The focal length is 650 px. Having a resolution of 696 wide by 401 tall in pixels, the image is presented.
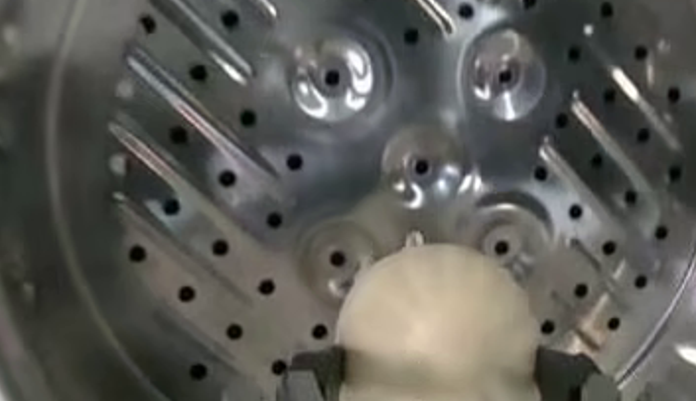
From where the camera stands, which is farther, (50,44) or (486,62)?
(486,62)

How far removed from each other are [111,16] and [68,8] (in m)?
0.018

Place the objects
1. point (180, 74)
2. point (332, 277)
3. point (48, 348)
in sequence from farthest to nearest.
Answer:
1. point (332, 277)
2. point (180, 74)
3. point (48, 348)

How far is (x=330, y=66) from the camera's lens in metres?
0.253

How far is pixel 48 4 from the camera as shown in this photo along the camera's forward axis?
20.8 centimetres

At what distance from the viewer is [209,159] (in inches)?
9.95

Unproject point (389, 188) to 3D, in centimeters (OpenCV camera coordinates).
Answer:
(1.8, -0.5, 26.4)

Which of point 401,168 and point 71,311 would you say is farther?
point 401,168

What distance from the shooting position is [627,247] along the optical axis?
27.4 centimetres

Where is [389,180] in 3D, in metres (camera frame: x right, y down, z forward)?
(0.018, -0.008, 0.263)

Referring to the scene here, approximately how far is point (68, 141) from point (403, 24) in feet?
0.423

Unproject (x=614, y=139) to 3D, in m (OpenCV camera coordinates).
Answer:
(0.115, -0.026, 0.268)

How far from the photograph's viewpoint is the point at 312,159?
258 millimetres

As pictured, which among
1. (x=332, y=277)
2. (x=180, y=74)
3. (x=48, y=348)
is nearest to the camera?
(x=48, y=348)

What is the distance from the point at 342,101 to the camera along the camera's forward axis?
255 millimetres

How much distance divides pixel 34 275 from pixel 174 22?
10.0 centimetres

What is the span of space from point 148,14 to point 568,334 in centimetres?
21.6

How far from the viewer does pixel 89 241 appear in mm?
239

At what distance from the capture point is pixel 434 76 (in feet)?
0.845

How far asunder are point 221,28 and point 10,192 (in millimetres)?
91

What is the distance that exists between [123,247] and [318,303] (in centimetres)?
8.2

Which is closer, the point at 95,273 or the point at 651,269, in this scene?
the point at 95,273

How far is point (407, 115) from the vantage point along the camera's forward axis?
0.259m
